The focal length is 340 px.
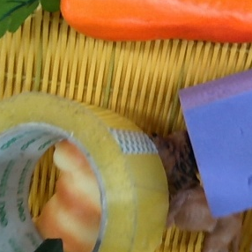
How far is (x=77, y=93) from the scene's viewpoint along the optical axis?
0.759 ft

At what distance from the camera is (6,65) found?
231 mm

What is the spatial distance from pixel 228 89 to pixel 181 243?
12.9 cm

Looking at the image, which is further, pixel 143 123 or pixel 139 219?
pixel 143 123

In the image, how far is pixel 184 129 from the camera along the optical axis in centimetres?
21.6

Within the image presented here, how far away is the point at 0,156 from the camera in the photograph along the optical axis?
0.645ft

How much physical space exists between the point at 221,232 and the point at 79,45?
149 millimetres

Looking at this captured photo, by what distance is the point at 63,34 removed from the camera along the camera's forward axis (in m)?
0.22

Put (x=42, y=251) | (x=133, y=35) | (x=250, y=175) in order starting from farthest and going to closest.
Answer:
(x=133, y=35)
(x=250, y=175)
(x=42, y=251)

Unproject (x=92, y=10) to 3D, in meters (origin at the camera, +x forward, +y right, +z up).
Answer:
(0.178, -0.016, 0.059)

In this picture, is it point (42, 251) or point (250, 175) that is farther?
point (250, 175)

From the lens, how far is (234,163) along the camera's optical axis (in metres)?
0.17

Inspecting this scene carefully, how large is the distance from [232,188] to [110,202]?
6.2cm

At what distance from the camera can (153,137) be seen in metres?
0.21

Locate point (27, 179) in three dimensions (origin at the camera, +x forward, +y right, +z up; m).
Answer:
(0.229, -0.060, -0.034)

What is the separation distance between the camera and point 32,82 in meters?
0.23
